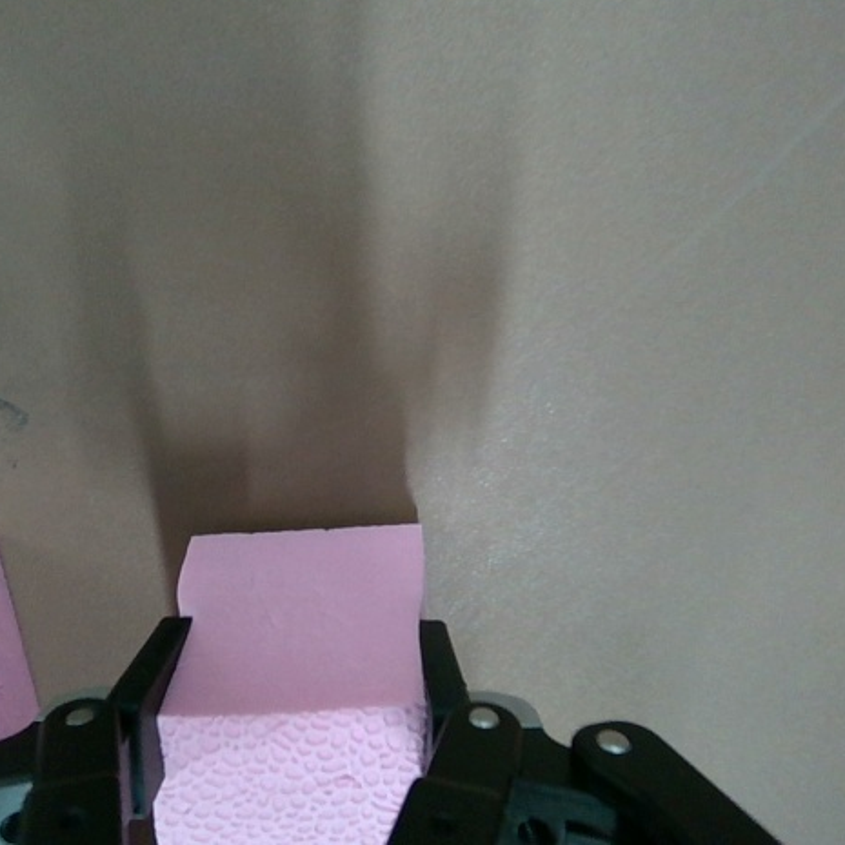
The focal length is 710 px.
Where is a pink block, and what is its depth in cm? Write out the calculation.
Location: (293, 713)
Opposite edges: (171, 685), (422, 685)
Span in pixels = 422 - 171 = 251 px
Physical span ≈ 4.9 cm
Depth = focal length × physical span / span in pixels = 710 × 4.9 / 251 = 13.9 cm
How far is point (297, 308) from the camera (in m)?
0.165
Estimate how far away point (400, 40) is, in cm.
14.4
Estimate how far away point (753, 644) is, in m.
0.195
